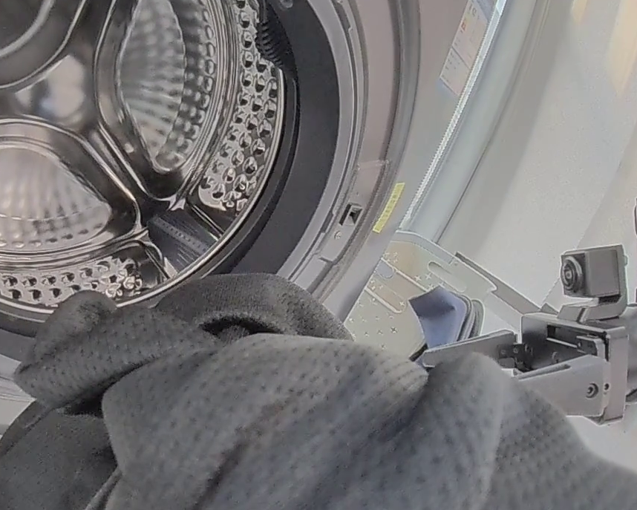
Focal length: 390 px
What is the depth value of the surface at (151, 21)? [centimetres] 40.2cm.
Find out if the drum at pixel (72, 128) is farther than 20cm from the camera Yes.
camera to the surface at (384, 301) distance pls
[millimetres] 698mm.
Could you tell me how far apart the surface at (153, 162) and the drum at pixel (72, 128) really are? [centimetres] 13.7cm.
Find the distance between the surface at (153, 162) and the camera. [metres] 0.503m.
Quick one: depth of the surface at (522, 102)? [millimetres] 2088mm.
